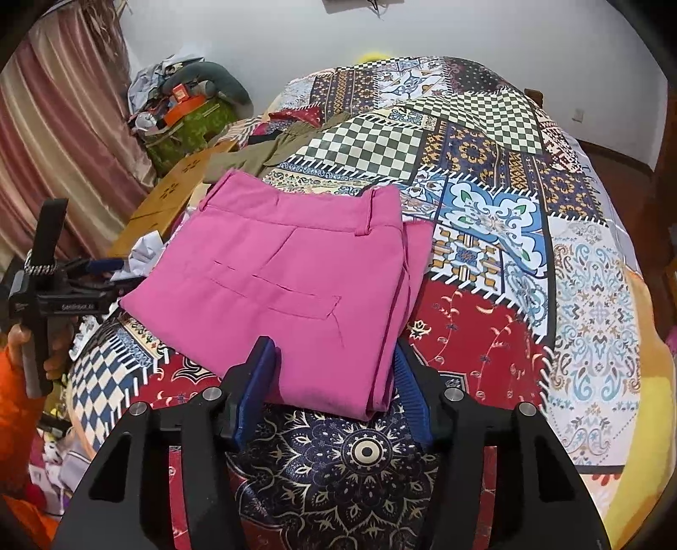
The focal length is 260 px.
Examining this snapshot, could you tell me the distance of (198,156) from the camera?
0.818 metres

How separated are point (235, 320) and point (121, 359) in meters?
0.103

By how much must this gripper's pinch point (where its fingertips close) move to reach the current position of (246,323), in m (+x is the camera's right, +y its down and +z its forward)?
(-0.047, -0.013, 0.008)

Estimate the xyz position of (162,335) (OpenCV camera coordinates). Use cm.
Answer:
(-10.9, 3.6, 14.2)

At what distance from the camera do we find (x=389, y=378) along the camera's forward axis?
0.112 m

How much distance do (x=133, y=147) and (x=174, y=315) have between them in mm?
1993

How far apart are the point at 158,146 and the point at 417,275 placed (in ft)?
6.291

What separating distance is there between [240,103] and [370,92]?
1.306 m

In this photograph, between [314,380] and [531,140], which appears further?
[531,140]

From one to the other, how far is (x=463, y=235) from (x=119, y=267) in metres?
0.403

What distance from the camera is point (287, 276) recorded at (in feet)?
0.520

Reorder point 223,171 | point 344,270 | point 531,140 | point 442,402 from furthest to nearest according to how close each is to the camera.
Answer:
point 223,171 > point 531,140 > point 344,270 > point 442,402

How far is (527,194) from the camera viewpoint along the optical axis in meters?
0.255

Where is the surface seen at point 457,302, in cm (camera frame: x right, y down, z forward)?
(8.4, 1.5, 15.9)

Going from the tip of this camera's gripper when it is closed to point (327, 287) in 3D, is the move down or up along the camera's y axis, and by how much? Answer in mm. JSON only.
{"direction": "up", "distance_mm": 32}

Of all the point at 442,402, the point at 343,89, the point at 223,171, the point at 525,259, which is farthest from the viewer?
the point at 343,89

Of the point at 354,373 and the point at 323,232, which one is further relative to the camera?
the point at 323,232

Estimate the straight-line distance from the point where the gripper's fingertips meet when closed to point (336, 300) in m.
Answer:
0.029

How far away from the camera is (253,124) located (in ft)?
3.041

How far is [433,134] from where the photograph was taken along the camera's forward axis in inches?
12.29

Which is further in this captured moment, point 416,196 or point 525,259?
point 416,196

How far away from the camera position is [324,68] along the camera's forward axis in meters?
1.152

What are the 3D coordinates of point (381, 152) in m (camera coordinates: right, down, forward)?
(0.069, -0.176, 0.323)

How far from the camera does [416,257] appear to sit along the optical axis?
6.57 inches

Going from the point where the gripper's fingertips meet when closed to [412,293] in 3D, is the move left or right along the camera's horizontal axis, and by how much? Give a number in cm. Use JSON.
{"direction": "right", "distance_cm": 4.7}

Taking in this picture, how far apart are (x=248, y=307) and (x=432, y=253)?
0.141 m

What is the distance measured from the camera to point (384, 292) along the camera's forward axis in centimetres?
13.9
